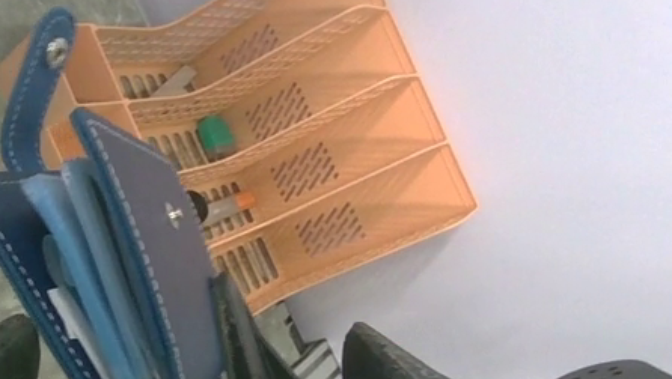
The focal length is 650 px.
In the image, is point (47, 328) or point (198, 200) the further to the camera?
point (198, 200)

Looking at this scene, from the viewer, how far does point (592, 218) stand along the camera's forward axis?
0.73m

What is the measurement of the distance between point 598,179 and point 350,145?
26.1 centimetres

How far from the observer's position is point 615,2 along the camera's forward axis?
683 millimetres

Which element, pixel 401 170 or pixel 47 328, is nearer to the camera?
pixel 47 328

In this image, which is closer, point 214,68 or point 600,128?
point 600,128

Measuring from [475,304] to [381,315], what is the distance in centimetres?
11.8

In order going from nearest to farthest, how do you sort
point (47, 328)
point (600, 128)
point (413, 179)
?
1. point (47, 328)
2. point (600, 128)
3. point (413, 179)

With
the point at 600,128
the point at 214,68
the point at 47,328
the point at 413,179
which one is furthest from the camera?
the point at 214,68

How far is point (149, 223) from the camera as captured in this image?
156 mm

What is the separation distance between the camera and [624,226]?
28.22 inches

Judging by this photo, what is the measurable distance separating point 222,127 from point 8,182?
0.71 metres

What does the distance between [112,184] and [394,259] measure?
0.70 meters

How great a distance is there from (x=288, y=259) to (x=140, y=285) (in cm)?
71.5

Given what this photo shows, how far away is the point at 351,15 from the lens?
0.73 m

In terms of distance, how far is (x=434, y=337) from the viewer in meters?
0.82

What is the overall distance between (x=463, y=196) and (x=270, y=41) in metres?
0.29

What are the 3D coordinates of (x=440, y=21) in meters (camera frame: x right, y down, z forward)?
(0.107, -0.178, 0.748)

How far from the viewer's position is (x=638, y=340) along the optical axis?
732 mm

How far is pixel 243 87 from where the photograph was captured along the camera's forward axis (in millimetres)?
796

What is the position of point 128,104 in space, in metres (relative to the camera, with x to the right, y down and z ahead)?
(-0.200, -0.083, 0.613)

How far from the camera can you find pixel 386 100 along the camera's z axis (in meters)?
0.77

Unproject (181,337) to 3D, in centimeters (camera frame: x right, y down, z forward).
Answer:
(-3.7, 3.5, 14.9)
